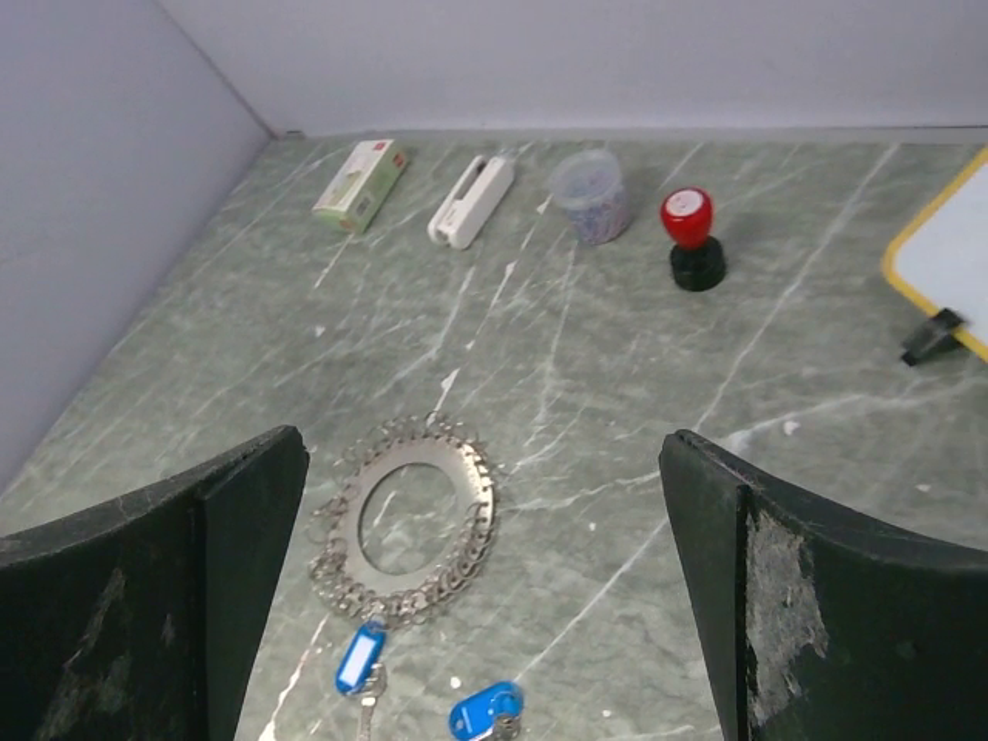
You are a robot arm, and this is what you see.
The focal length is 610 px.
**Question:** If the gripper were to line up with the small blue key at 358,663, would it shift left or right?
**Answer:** Left for the small blue key at 358,663.

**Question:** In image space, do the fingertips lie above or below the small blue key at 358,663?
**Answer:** In the 2D image, the fingertips are above the small blue key at 358,663.

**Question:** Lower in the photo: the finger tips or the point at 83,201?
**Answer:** In the photo, the finger tips appear lower than the point at 83,201.

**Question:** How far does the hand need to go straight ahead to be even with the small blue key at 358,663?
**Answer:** 2.2 centimeters along the approach axis.

